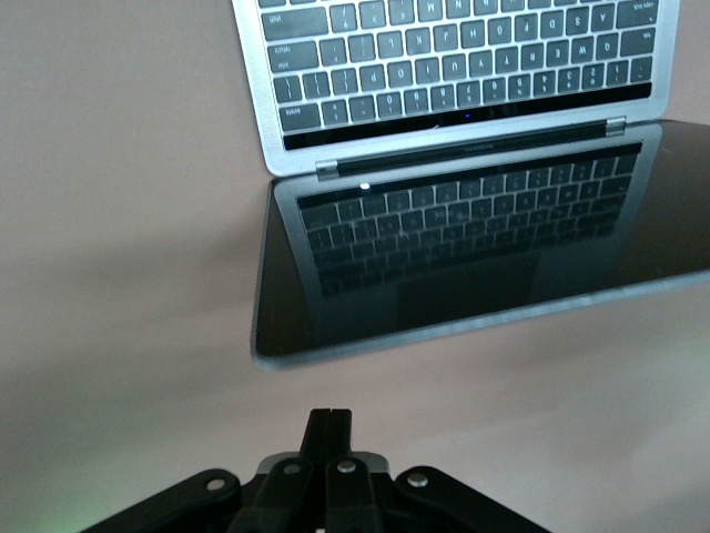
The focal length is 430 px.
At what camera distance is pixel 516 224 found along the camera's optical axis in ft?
0.59

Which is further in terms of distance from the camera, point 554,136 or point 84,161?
point 554,136

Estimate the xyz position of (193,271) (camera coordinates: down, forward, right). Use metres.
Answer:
(0.000, 0.311, -0.119)

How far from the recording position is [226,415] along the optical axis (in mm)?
357

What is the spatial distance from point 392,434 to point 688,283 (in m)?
0.31

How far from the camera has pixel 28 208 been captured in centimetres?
27.9

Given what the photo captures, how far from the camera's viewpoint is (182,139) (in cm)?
27.9

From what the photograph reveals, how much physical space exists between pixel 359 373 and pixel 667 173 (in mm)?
253

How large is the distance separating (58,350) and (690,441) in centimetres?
61.2

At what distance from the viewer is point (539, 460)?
435 millimetres

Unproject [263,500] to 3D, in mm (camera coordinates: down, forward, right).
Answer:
(53, 99, -22)

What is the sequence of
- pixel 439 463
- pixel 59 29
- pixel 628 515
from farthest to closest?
pixel 628 515, pixel 439 463, pixel 59 29

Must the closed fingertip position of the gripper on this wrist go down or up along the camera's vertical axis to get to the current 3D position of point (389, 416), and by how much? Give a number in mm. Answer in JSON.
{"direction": "down", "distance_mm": 68}

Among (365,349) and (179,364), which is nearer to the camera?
(365,349)

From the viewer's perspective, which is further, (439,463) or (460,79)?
(439,463)

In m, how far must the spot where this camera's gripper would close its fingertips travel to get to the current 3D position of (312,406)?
0.21

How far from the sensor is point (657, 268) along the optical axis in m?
0.13

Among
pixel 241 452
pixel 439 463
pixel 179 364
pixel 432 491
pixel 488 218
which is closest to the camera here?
pixel 432 491

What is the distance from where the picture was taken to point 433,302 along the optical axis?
0.13 m

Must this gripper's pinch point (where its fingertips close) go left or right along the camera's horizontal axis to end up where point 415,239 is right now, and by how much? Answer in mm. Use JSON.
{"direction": "right", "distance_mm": 34}

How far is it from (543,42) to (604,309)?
230 mm

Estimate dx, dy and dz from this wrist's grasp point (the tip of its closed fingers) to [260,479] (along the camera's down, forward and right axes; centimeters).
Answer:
(-0.3, -4.3, -1.8)

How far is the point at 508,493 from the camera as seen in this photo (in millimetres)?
445

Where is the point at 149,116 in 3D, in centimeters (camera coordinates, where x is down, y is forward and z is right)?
(-9.9, 27.1, -13.3)

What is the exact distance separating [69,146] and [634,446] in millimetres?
573

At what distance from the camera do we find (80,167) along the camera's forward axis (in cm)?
27.5

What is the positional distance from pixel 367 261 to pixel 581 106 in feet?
0.78
